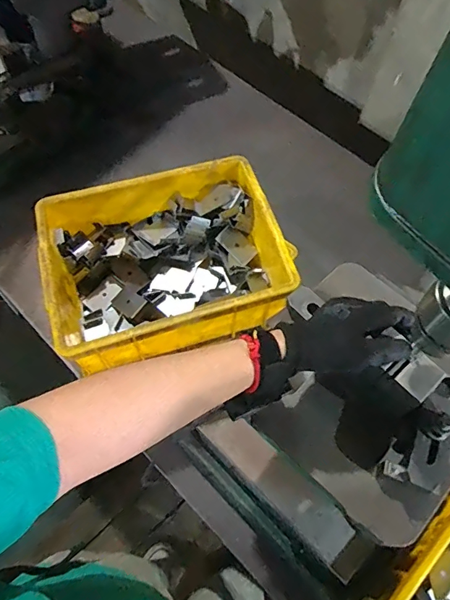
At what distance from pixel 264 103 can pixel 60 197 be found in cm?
60.9

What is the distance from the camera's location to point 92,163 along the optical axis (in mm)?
1006

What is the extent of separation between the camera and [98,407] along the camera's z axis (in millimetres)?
341

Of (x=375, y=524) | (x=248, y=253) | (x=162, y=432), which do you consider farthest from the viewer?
(x=248, y=253)

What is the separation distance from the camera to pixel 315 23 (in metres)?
1.349

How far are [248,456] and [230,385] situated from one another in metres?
0.332

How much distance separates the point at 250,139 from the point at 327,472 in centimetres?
79.8

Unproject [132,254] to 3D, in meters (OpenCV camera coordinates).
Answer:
(-0.148, -0.073, 0.727)

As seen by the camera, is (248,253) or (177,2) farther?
(177,2)

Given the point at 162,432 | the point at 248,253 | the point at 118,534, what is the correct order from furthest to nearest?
the point at 118,534, the point at 248,253, the point at 162,432

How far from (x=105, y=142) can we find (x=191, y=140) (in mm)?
196

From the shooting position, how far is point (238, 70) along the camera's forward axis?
1540 millimetres

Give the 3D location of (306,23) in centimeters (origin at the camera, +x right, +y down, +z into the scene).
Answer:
(24.5, -82.5, 135.6)

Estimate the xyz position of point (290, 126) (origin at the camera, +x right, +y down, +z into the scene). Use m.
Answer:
(0.148, -0.390, 1.021)

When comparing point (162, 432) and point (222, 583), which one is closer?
point (162, 432)

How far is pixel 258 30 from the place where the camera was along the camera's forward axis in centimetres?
143.7

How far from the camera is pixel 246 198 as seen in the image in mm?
707

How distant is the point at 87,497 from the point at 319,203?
99.3 cm

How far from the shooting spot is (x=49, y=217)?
2.238ft

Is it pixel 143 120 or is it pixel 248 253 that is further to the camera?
pixel 143 120

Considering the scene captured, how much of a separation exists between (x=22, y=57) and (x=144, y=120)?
0.291 m

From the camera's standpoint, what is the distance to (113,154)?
101.9cm

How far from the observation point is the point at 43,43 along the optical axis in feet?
3.340
